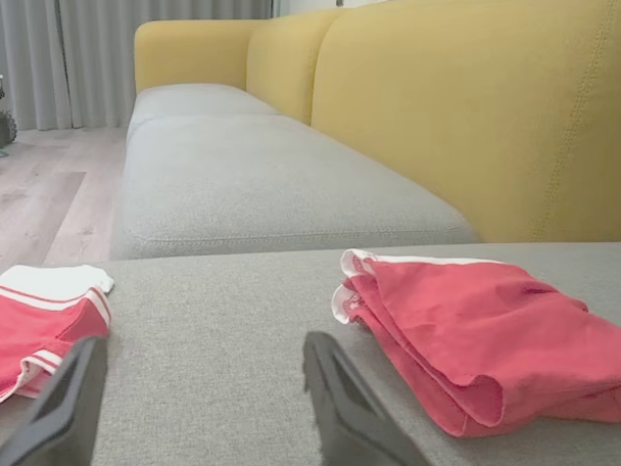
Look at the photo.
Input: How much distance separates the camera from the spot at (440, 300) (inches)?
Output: 13.5
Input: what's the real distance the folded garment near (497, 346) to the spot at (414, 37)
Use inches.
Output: 37.9
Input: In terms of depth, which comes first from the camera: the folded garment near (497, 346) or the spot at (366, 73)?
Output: folded garment near (497, 346)
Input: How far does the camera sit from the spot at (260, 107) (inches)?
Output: 78.0
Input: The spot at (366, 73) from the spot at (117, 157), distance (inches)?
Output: 68.1
